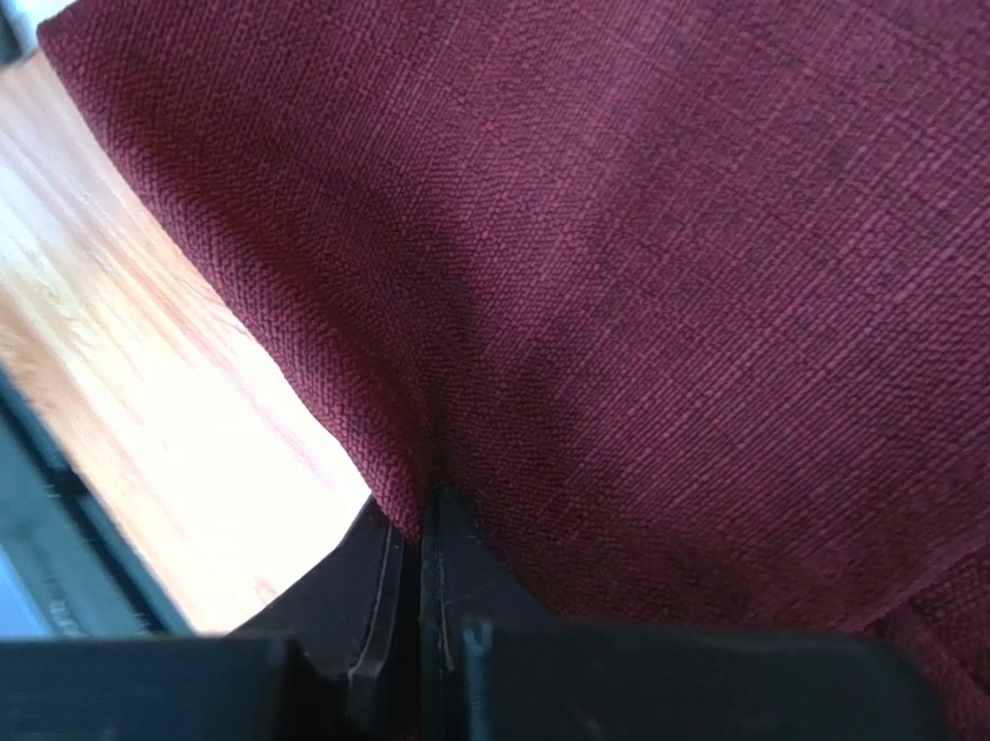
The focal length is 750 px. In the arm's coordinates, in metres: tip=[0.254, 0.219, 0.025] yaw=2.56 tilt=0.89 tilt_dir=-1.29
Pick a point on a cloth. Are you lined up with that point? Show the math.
Cloth: pixel (682, 267)
Going straight down, the gripper lands at: (422, 493)
Error right in the image ≈ 0.048 m
Error up in the image ≈ 0.049 m
Image right, in the arm's axes = (cos(yaw), sin(yaw)) = (cos(2.56), sin(2.56)) = (-0.836, 0.549)
Image up, in the arm's axes = (-sin(yaw), cos(yaw)) = (-0.549, -0.836)
Move = error right × image right + error up × image up = 0.048 × (-0.836, 0.549) + 0.049 × (-0.549, -0.836) = (-0.067, -0.015) m
Target = tip + move = (0.254, 0.219) + (-0.067, -0.015) = (0.187, 0.204) m
Distance to move = √((-0.067)² + (-0.015)²) = 0.069 m
Lined up (within 0.02 m)? 0.069 ≥ 0.02, so no
